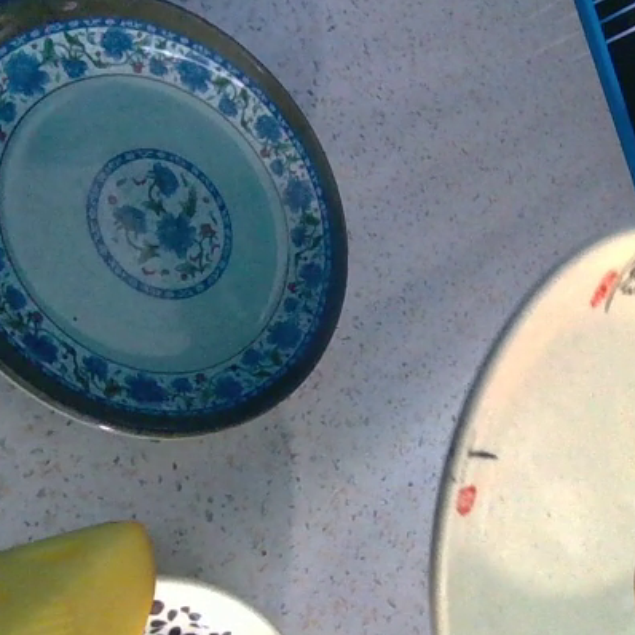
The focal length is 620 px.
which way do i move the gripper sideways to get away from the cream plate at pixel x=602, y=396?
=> left
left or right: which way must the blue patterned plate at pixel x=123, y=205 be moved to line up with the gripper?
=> right
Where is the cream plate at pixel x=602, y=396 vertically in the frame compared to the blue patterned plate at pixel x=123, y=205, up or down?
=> down
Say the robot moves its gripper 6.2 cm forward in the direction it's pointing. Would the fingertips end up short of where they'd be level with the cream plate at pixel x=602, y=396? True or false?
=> True.
